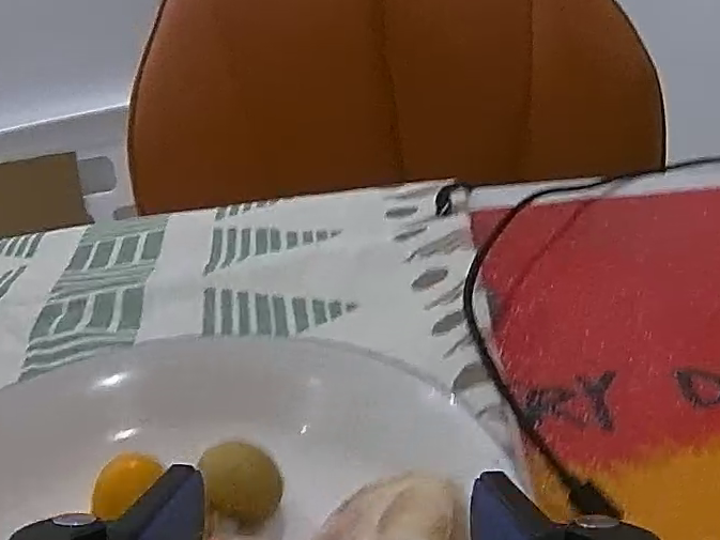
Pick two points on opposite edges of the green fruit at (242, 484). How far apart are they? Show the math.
Actual span ≈ 2.6 cm
Edges: (232, 441), (253, 525)
Apparent span = sqrt((253 - 232)^2 + (525 - 441)^2) = 87 px
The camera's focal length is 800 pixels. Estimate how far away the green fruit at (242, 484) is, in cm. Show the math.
Distance = focal length * actual span / apparent span = 800 * 2.6 / 87 = 23.9 cm
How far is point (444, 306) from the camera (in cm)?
33.9
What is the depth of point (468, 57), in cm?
70.8
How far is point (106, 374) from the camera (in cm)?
27.3
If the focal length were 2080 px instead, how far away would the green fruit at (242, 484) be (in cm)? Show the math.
Distance = focal length * actual span / apparent span = 2080 * 2.6 / 87 = 62.2 cm
